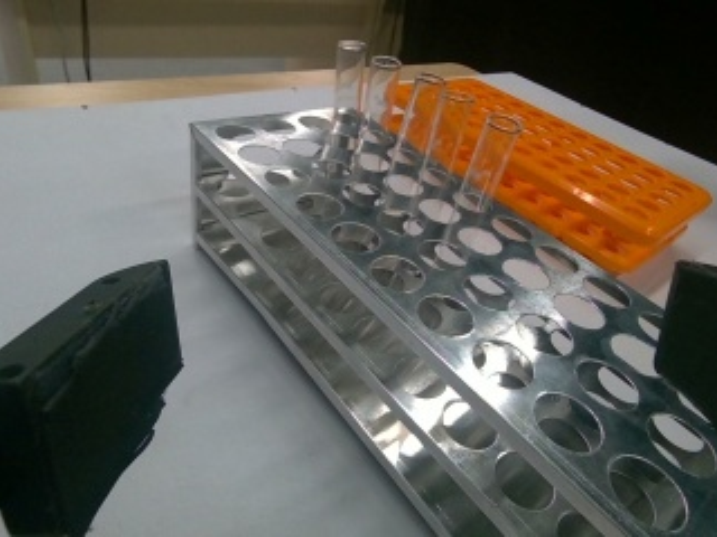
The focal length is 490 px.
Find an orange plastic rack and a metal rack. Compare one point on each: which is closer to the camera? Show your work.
Orange plastic rack: pixel (615, 206), depth ≈ 31.3 cm
Metal rack: pixel (469, 341), depth ≈ 14.8 cm
Comparison: 14.8 < 31.3
Closer: metal rack
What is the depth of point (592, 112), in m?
0.641
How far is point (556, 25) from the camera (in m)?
1.287
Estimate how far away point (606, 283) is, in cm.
19.3
